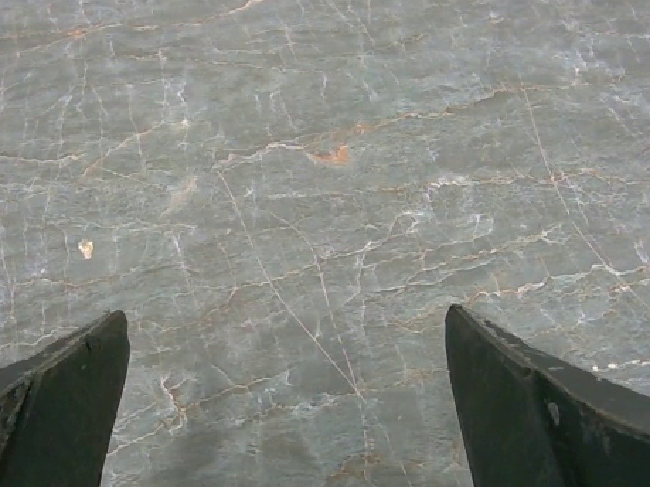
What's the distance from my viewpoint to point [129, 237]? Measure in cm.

The camera is 25.1 cm from point [129, 237].

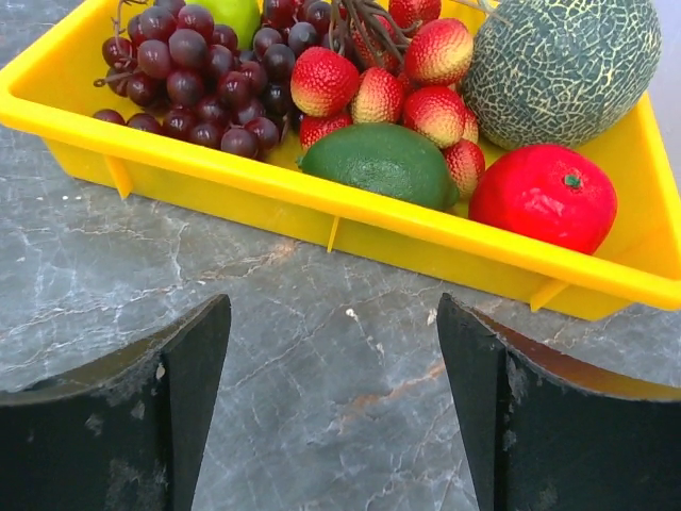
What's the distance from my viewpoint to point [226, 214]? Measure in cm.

The camera is 24.7 cm from point [226, 214].

